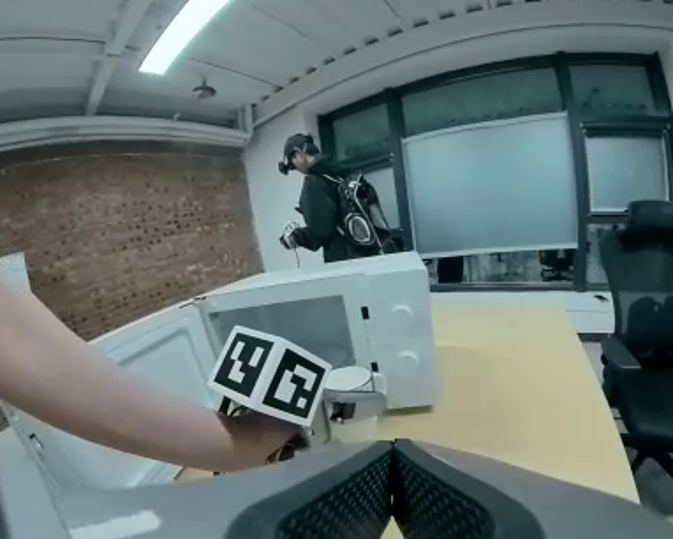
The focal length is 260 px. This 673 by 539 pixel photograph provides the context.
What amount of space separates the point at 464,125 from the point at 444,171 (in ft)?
1.597

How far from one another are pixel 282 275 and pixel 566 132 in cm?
265.0

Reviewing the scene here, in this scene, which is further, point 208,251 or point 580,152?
point 208,251

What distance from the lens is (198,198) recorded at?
10.568ft

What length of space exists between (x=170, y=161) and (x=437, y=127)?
9.645 feet

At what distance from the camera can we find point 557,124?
5.747ft

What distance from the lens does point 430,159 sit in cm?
252.6

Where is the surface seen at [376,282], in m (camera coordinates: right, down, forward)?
(0.059, 0.019, 0.398)

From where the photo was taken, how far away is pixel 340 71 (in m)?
2.524

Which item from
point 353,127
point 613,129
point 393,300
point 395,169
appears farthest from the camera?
point 353,127

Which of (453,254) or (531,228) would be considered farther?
(453,254)

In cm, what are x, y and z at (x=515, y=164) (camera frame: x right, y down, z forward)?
(154.7, -101.8, 203.8)

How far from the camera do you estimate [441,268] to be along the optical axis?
2640 mm

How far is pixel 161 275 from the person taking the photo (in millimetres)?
2827

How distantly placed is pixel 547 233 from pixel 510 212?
392mm

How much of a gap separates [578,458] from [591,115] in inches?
110.47

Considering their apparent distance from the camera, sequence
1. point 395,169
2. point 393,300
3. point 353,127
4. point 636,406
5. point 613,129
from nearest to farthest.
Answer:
1. point 393,300
2. point 636,406
3. point 613,129
4. point 395,169
5. point 353,127

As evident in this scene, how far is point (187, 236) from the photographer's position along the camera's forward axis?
310.1 cm

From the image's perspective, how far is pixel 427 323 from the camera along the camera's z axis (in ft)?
1.241

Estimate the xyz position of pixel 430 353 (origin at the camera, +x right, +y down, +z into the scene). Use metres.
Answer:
(0.145, 0.129, 0.382)

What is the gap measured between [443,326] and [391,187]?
2.389m

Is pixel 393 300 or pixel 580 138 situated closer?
pixel 393 300

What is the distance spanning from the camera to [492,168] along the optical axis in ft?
7.122
